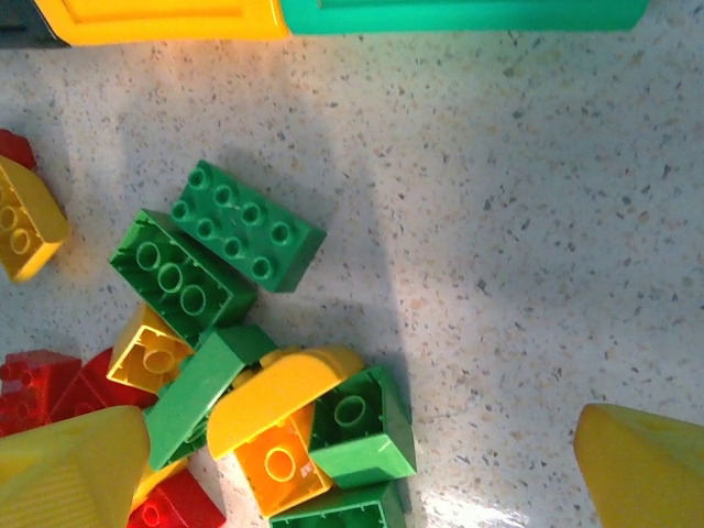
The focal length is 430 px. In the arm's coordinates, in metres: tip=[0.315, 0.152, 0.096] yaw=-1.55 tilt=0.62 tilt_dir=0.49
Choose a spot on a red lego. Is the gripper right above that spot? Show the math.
Red lego: pixel (177, 505)
Where the gripper would land: (424, 371)
Error right in the picture ~ -0.107 m
Error up in the picture ~ -0.061 m
Picture right, in the arm's axes = (cos(yaw), sin(yaw)) = (cos(-1.55), sin(-1.55)) = (0.021, -1.000)
Picture up, in the arm's axes = (-sin(yaw), cos(yaw)) = (1.000, 0.021)
Move = error right * picture right + error up * picture up = -0.107 * (0.021, -1.000) + (-0.061) * (1.000, 0.021) = (-0.063, 0.106) m
Target = tip + move = (0.315, 0.152) + (-0.063, 0.106) = (0.252, 0.258) m
Length of the move = sqrt((-0.063)**2 + 0.106**2) = 0.123 m
Lined up (within 0.02 m)? 0.123 >= 0.02, so no
